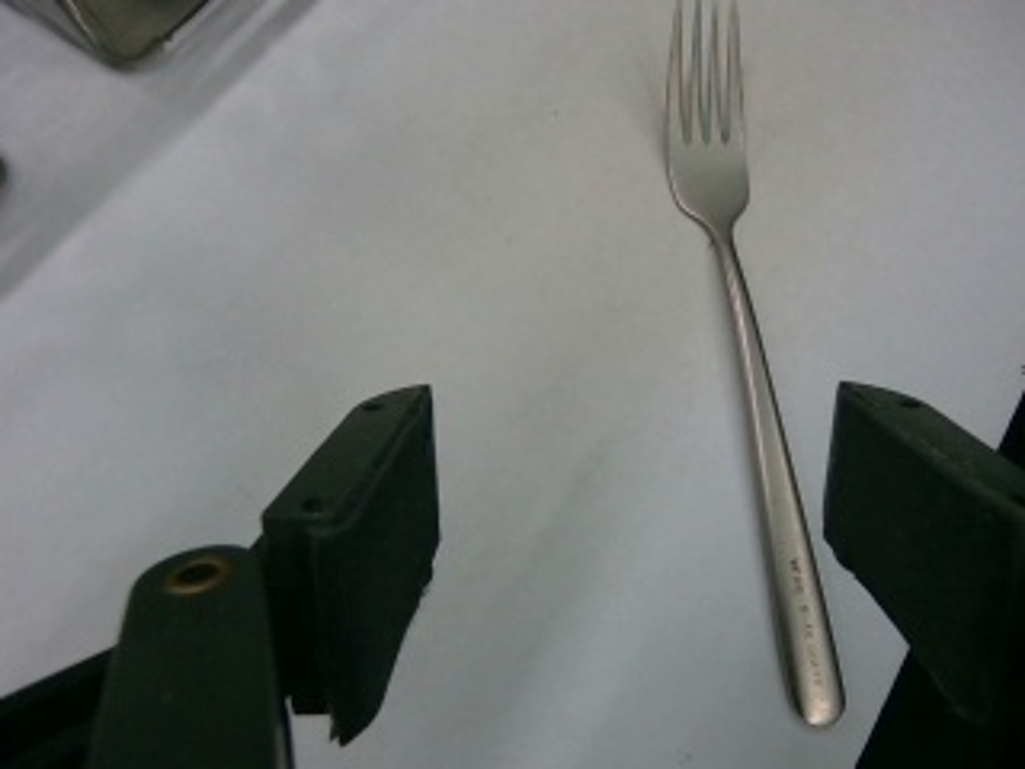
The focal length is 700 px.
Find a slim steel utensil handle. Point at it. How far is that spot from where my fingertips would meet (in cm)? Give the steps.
Where the fingertips would meet: pixel (638, 431), depth ≈ 11.4 cm
Slim steel utensil handle: pixel (799, 600), depth ≈ 17.0 cm
Ahead = object depth - fingertip depth = 17.0 - 11.4 = 5.6 cm
Right of the fingertips ≈ 4.4 cm
Down from the fingertips ≈ 4.5 cm
Total distance = √(ahead² + right² + down²) = √(5.6² + 4.4² + 4.5²) = 8.4 cm
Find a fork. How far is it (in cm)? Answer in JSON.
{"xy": [706, 91], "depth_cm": 21.4}
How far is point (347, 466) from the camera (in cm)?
7.8
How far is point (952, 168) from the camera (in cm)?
21.4
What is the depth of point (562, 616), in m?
0.16
